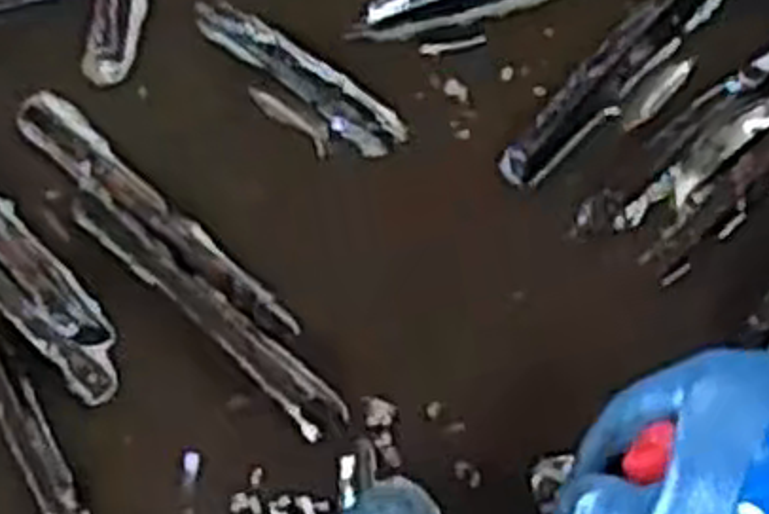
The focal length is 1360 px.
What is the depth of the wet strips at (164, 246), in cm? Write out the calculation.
Edge pixels: (18, 109), (350, 424)
Physical span ≈ 17.5 cm
Span in the image = sqrt((350 - 18)^2 + (424 - 109)^2) = 458 px
Distance = focal length * physical span / span in the image = 1360 * 17.5 / 458 = 52.0 cm
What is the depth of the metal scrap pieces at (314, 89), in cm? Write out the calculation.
Edge pixels: (197, 1), (394, 148)
Physical span ≈ 9.8 cm
Span in the image = sqrt((394 - 197)^2 + (148 - 1)^2) = 246 px
Distance = focal length * physical span / span in the image = 1360 * 9.8 / 246 = 54.2 cm
